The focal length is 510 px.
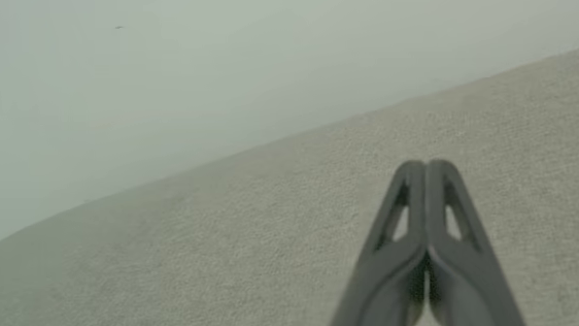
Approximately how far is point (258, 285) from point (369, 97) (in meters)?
0.408

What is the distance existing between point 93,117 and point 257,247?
1.900 ft

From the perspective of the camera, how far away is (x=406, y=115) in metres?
0.447

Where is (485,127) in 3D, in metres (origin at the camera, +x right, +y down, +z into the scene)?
(0.143, -0.027, 0.353)

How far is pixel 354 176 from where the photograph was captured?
15.24 inches

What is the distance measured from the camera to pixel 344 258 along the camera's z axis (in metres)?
0.310

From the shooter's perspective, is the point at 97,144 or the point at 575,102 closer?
the point at 575,102

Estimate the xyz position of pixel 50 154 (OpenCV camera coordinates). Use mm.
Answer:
(-383, -17, 946)

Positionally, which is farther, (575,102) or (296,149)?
(296,149)

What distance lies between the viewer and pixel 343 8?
0.629 m

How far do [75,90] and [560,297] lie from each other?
0.789 meters

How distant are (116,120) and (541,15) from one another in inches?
25.23

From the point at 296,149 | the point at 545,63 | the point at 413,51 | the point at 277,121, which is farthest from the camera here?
the point at 277,121

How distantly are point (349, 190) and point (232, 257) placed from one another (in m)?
0.094

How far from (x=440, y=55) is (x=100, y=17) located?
466mm

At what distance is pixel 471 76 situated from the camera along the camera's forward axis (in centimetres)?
61.8

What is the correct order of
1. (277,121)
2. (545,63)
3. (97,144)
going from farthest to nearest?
(97,144) → (277,121) → (545,63)

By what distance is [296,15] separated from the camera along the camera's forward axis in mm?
657

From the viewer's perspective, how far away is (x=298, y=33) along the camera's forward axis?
2.194 feet

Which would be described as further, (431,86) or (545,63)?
(431,86)

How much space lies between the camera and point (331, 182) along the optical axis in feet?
1.315

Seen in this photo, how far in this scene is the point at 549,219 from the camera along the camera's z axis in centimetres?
24.6

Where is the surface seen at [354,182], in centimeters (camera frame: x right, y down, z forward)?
(4.9, 1.4, 38.1)
